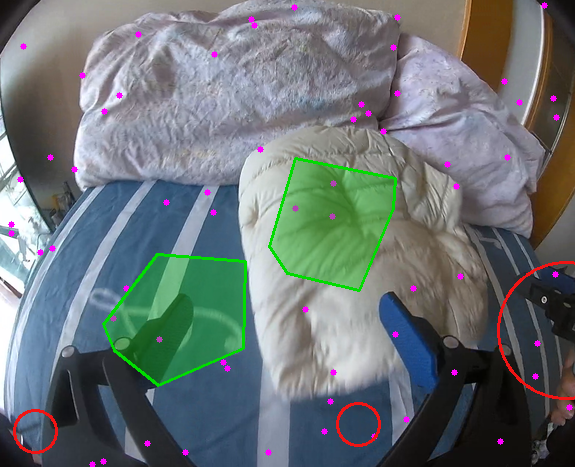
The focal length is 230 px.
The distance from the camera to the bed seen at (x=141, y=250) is 10.5 inches.
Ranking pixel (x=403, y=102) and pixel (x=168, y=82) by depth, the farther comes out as pixel (x=403, y=102).
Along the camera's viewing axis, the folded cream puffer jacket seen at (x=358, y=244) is 7.4 inches out.
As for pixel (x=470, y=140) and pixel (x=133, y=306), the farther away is pixel (x=470, y=140).
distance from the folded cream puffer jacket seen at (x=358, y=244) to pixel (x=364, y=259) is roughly 0.6 inches
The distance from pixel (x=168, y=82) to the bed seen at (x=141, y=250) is 10.8 inches.
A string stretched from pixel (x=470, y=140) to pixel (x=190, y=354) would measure 21.4 inches.
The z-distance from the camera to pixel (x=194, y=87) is 11.4 inches.
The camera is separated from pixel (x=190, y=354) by 7.5 inches.
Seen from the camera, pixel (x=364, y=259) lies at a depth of 7.0 inches.
